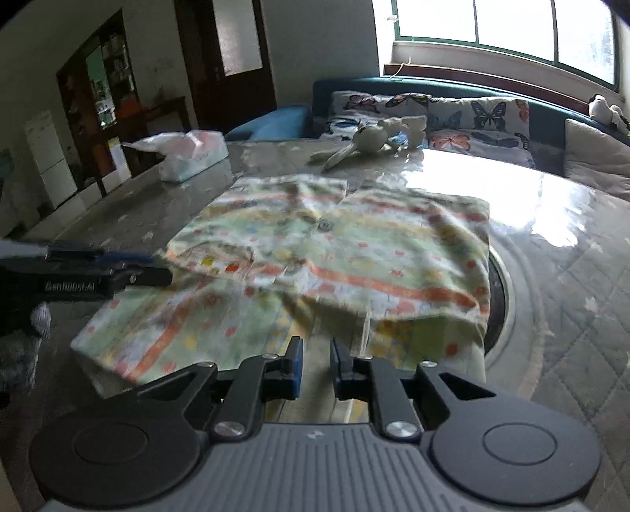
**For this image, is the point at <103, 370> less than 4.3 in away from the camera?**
No

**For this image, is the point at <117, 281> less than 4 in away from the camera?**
No

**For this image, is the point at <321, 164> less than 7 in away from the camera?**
No

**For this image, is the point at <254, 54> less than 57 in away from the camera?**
No

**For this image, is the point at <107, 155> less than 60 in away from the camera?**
No

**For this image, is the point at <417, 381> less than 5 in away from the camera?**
Yes

